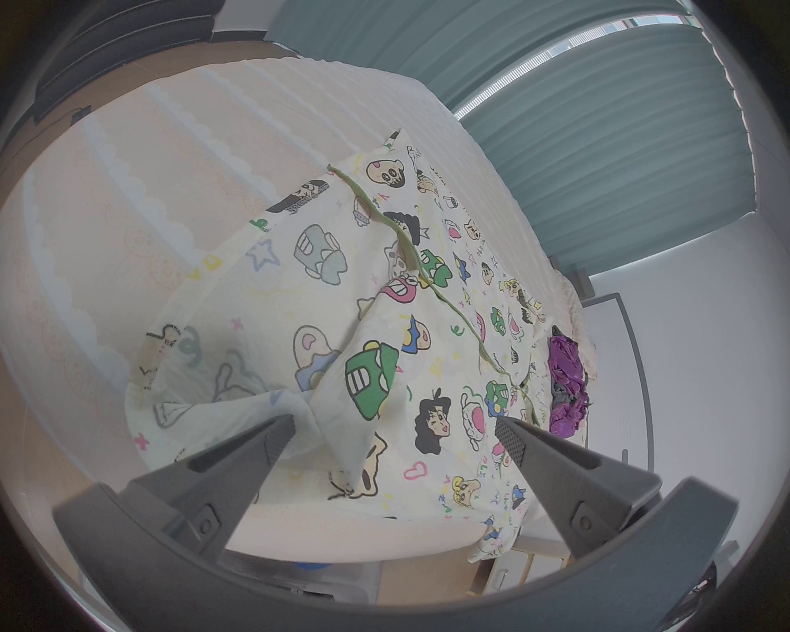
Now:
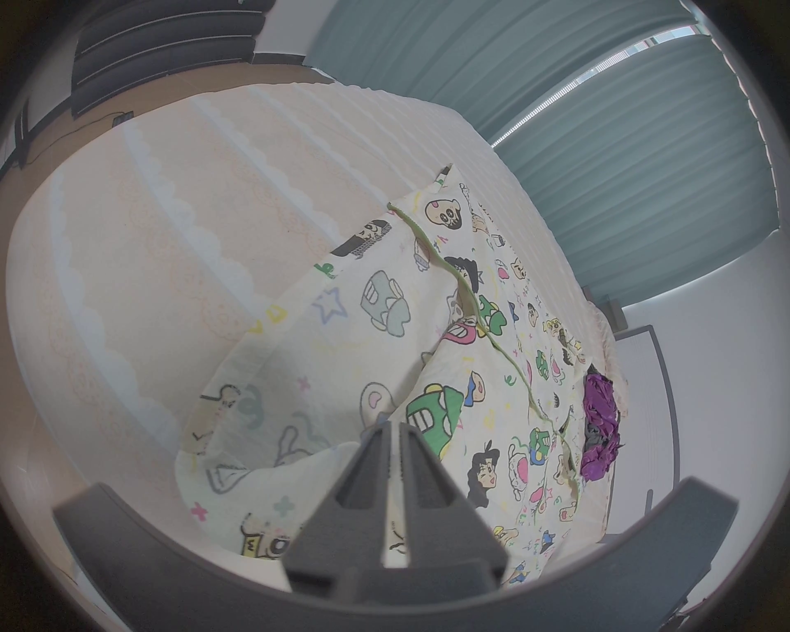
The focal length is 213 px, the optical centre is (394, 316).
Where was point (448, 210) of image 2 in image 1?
[391, 170]
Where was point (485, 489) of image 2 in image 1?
[438, 437]
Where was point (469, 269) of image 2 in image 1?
[410, 223]
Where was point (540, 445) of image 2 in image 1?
[499, 398]
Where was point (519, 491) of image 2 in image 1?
[476, 441]
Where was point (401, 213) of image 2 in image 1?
[340, 173]
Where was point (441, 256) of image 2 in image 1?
[380, 211]
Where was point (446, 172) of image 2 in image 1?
[394, 136]
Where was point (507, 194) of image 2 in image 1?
[468, 162]
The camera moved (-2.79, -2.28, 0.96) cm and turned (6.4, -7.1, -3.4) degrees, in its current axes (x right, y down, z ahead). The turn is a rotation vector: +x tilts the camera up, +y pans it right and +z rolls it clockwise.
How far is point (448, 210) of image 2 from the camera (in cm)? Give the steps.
In image 1: (391, 170)
Lens distortion: too large to triangulate
Estimated depth ≈ 22.5 cm
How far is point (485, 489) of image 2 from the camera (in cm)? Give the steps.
In image 1: (438, 437)
Lens distortion: too large to triangulate
Estimated depth ≈ 14.8 cm
